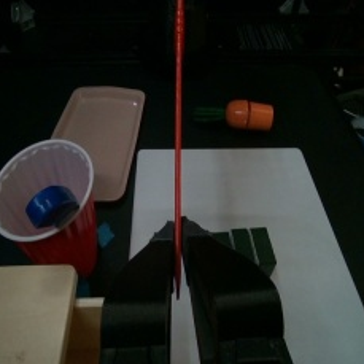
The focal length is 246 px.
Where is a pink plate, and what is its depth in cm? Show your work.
Pixel: (102, 127)
Opposite edges: (54, 131), (135, 149)
Apparent size = √((135 − 54)² + (149 − 131)²) = 83 px
Real size ≈ 13.9 cm
Distance = focal length × real size ÷ apparent size = 246 × 13.9 ÷ 83 = 41.2 cm
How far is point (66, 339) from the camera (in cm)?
18.9
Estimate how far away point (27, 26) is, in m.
0.61
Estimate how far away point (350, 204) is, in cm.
32.7
